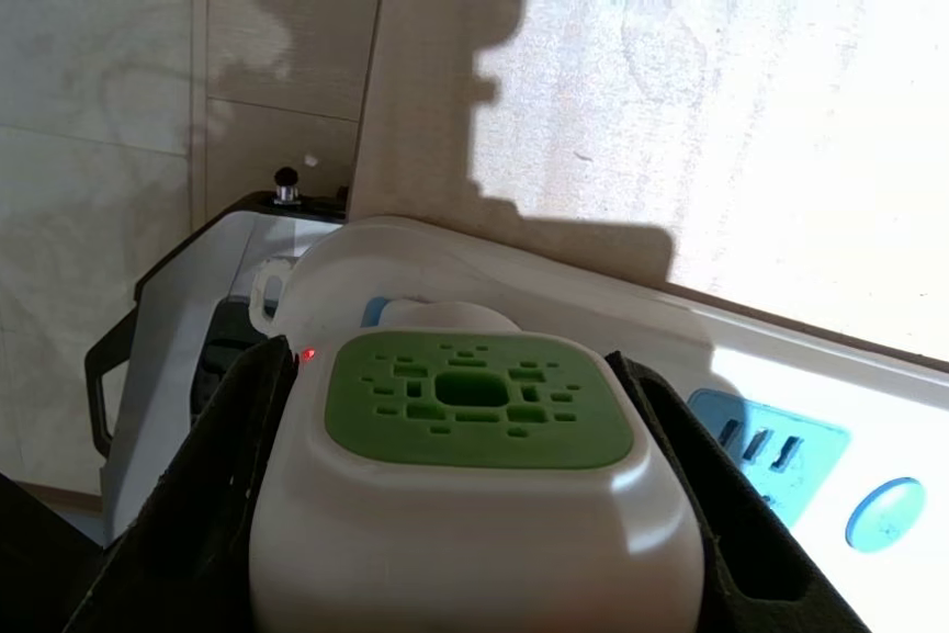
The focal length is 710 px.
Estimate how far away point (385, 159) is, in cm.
16.2
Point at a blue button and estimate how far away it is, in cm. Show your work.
Location: (889, 511)
Endpoints: (854, 547), (919, 482)
Size in the image = √((919 − 854)² + (547 − 482)²) = 92 px
Physical size ≈ 2.2 cm
Distance from the camera = focal length × physical size ÷ size in the image = 710 × 2.2 ÷ 92 = 17.0 cm
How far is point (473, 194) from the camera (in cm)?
16.4
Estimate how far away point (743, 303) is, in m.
0.168
